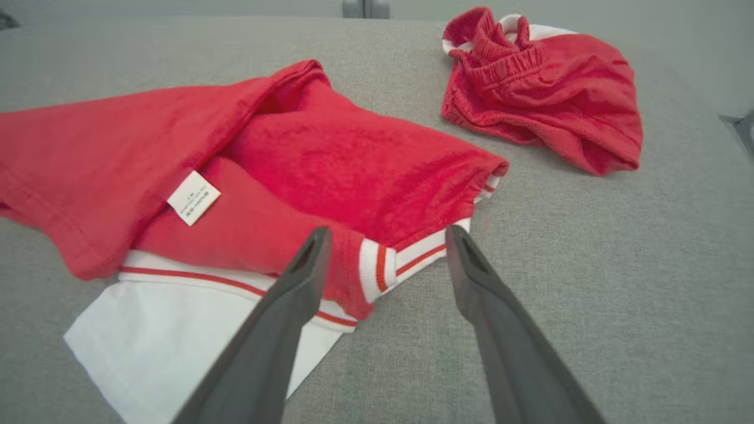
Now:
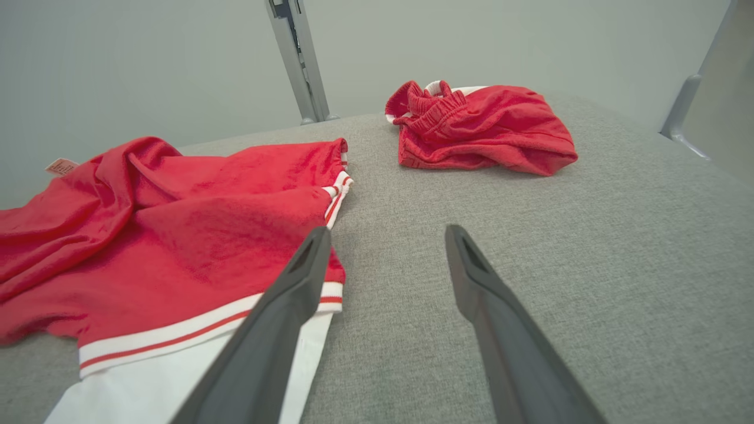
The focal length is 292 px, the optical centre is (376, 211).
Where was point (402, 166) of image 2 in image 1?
[443, 118]
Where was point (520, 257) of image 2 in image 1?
[531, 263]
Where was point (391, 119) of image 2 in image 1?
[447, 47]
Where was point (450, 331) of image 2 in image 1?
[440, 319]
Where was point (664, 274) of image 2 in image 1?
[661, 320]
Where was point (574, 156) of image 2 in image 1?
[634, 165]
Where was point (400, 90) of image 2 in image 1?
[469, 14]
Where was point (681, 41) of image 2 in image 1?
out of view
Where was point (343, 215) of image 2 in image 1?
hidden
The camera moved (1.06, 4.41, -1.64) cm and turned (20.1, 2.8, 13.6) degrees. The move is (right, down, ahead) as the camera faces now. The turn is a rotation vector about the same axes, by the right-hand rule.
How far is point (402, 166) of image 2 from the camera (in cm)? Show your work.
Match in image 1: (443, 118)
Lens distortion: small
Without the rotation = (443, 118) rotated by (-20.1, -2.8, -13.6) degrees = (414, 212)
Shift in y = 212 - 166 = 46 px
Pixels from centre = 212 - 211 = 1 px
Depth = (focal length × move down - pixels from centre × move ahead) / shift = (292 × 4.41 - 1 × (-1.64)) / 46 = (1287.72 - (-1.64)) / 46 = 1289.36 / 46 = 28.0 cm
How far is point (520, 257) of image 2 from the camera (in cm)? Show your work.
Match in image 1: (531, 263)
Lens distortion: small
Without the rotation = (531, 263) rotated by (-20.1, -2.8, -13.6) degrees = (550, 334)
Shift in y = 334 - 257 = 77 px
Pixels from centre = 334 - 211 = 123 px
Depth = (focal length × move down - pixels from centre × move ahead) / shift = (292 × 4.41 - 123 × (-1.64)) / 77 = (1287.72 - (-201.72)) / 77 = 1489.44 / 77 = 19.3 cm
